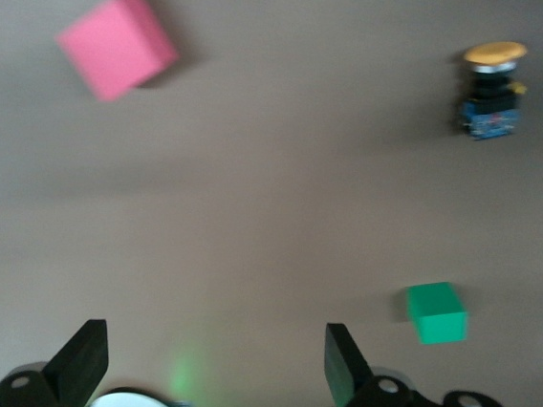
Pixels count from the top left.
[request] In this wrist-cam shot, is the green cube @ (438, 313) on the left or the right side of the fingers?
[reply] Right
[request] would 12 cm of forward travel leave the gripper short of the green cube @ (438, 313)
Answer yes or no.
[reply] Yes
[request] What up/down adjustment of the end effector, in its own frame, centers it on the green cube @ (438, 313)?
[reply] 8.9 cm down
